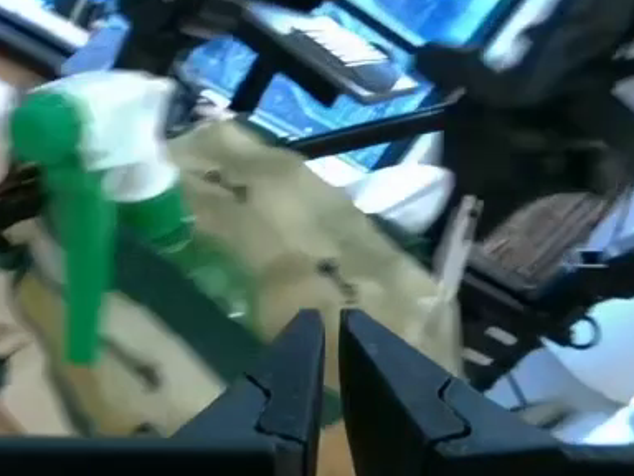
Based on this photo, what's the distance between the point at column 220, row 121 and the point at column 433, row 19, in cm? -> Approximately 324.6 centimetres.
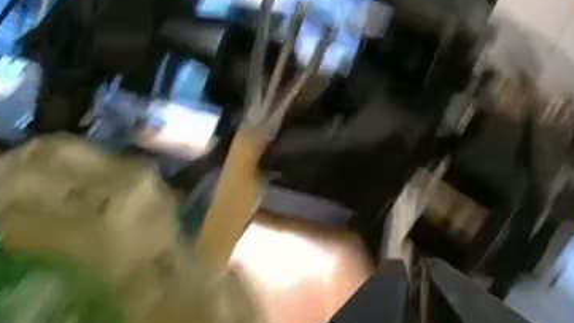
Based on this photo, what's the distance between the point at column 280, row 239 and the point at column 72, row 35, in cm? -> Approximately 28.8 centimetres.
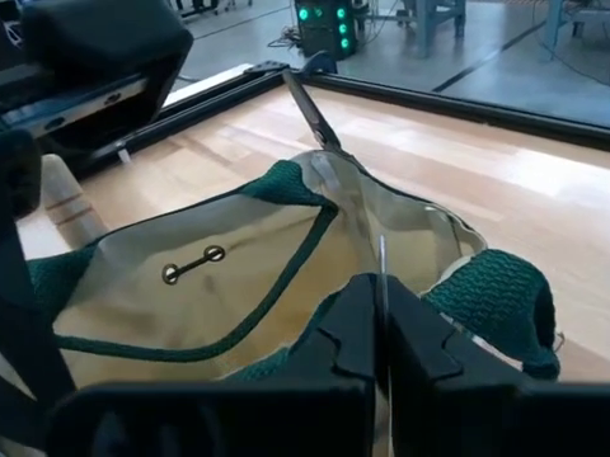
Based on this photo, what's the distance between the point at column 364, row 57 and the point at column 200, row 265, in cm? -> Approximately 353.5 centimetres.
